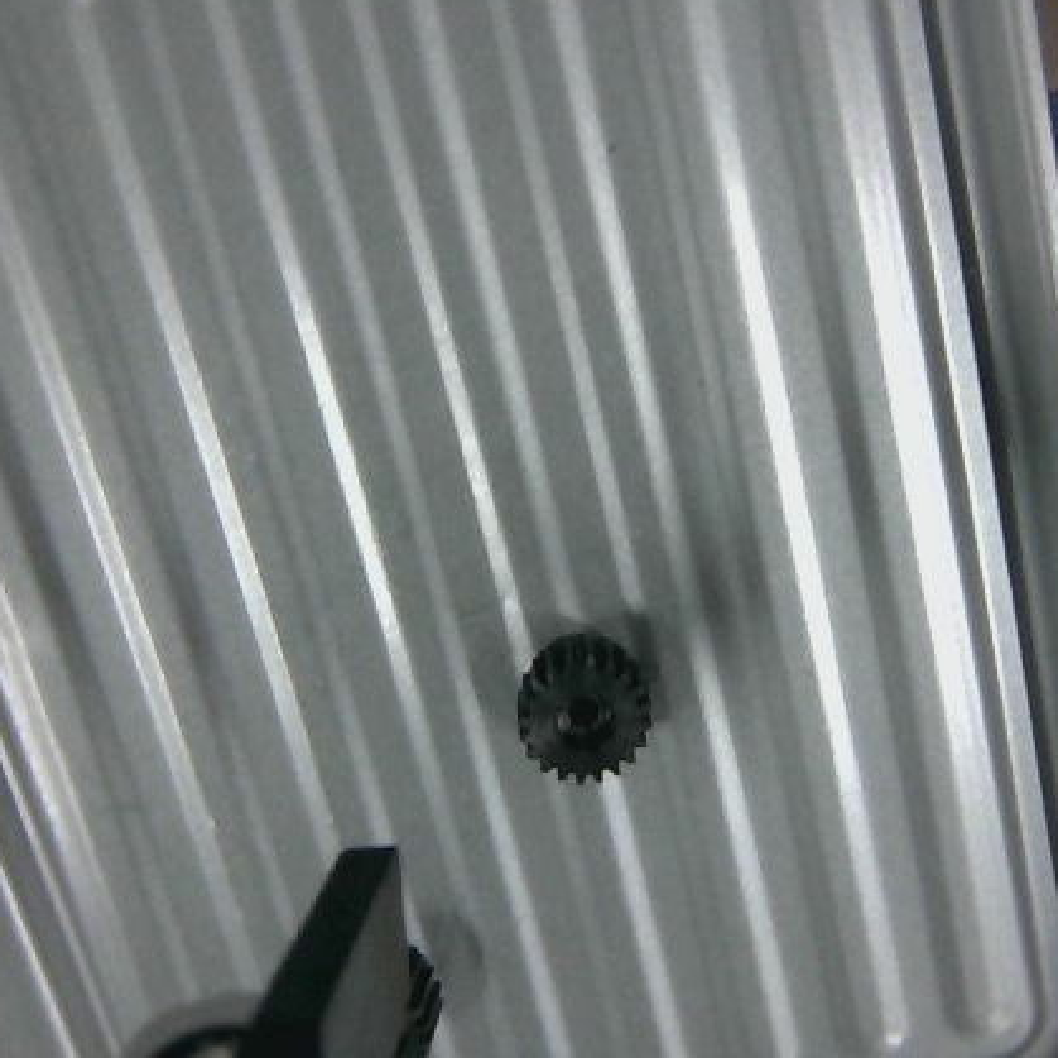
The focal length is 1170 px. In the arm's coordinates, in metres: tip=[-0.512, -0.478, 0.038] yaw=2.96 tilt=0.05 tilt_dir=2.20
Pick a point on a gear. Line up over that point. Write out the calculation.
Gear: at (582, 690)
Going straight down, the gripper lands at: (702, 753)
Offset right in the image ≈ -0.020 m
Offset up in the image ≈ 0.016 m
Image right, in the arm's axes = (cos(yaw), sin(yaw)) = (cos(2.96), sin(2.96)) = (-0.984, 0.181)
Image up, in the arm's axes = (-sin(yaw), cos(yaw)) = (-0.181, -0.984)
Move = offset right · image right + offset up · image up = -0.020 · (-0.984, 0.181) + 0.016 · (-0.181, -0.984) = (0.017, -0.019) m
Target = tip + move = (-0.512, -0.478) + (0.017, -0.019) = (-0.495, -0.497) m
Length of the move = √(0.017² + (-0.019)²) = 0.025 m
Lined up already (within 0.02 m)? 0.025 ≥ 0.02, so no
